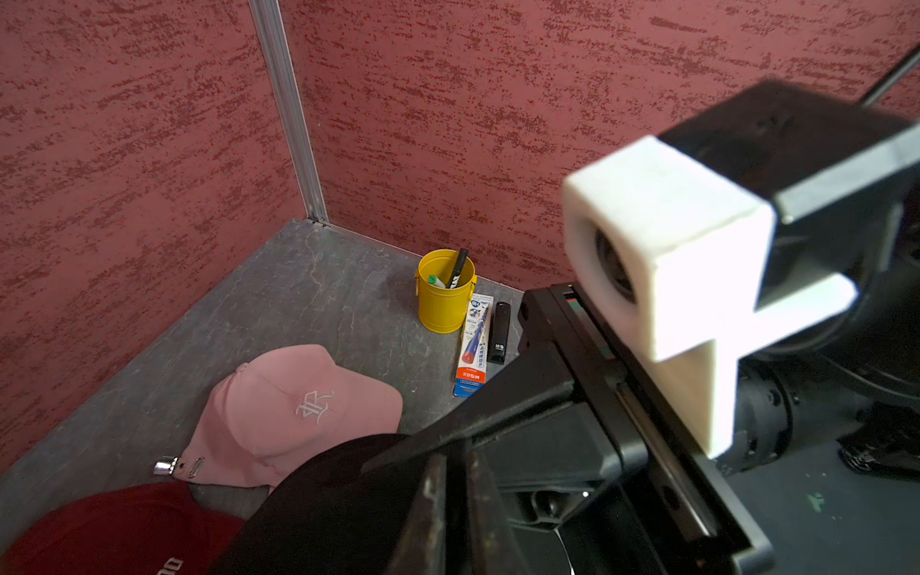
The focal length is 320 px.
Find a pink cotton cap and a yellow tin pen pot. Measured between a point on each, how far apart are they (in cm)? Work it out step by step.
Pink cotton cap: at (298, 408), depth ≈ 43.5 cm
Yellow tin pen pot: at (446, 298), depth ≈ 53.7 cm
Offset in the image plane ≈ 23.7 cm
Depth offset = 53.7 - 43.5 = 10.2 cm
Straight-line distance = √(offset in the image plane² + depth offset²) = √(23.7² + 10.2²) = 25.8 cm
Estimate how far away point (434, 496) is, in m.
0.076
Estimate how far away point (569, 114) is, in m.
0.490
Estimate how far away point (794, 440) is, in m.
0.121
